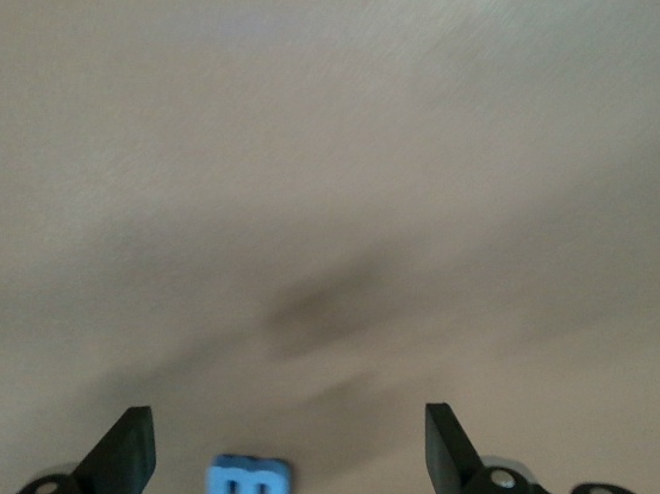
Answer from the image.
- How distant is the small blue foam letter at <250, 485> from the spot at <472, 335>? (Unit: millimeters) No need to be exact.
- 121mm or so.
- Please tell me the depth of the small blue foam letter at <250, 485> as seen from the camera. (Unit: millimeters) No need to be exact.
- It's about 209mm away.
- What's the spatial distance between the spot at <167, 77> and the spot at <646, 485>? (Unit: millimeters) No need to be exact.
- The distance is about 275mm.
- What is the distance between the camera and the spot at <646, 485>? (Unit: millimeters) No need to be exact.
- It's about 214mm away.
- Where along the depth axis is the spot at <300, 436>, counting from the camera? (Unit: millimeters) No need to be exact.
- Its depth is about 213mm.
- If I drew a straight line from the spot at <92, 380> to the spot at <300, 436>, how long would it be? (Unit: millimeters) No need to be exact.
- Close to 99mm.
